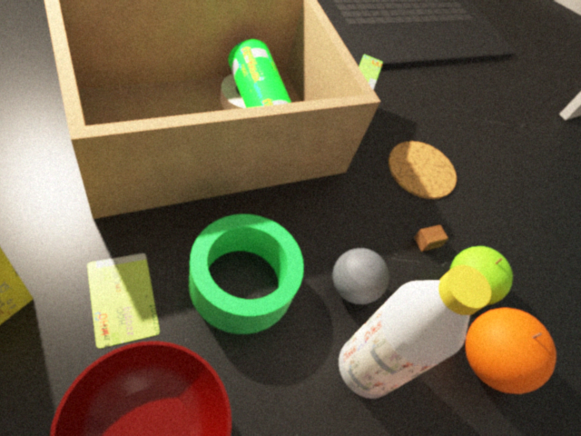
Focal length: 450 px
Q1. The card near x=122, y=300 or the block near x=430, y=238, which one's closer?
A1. the card

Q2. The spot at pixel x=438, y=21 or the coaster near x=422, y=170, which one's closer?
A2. the coaster near x=422, y=170

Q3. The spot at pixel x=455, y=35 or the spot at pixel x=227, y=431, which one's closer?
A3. the spot at pixel x=227, y=431

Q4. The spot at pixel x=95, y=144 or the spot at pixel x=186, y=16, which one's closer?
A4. the spot at pixel x=95, y=144

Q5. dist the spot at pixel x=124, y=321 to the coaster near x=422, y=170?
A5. approximately 40.7 centimeters

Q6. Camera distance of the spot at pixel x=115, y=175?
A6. approximately 42.6 centimeters

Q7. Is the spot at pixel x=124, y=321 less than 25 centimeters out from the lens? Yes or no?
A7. no

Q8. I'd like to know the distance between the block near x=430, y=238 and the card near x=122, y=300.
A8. approximately 33.7 centimeters

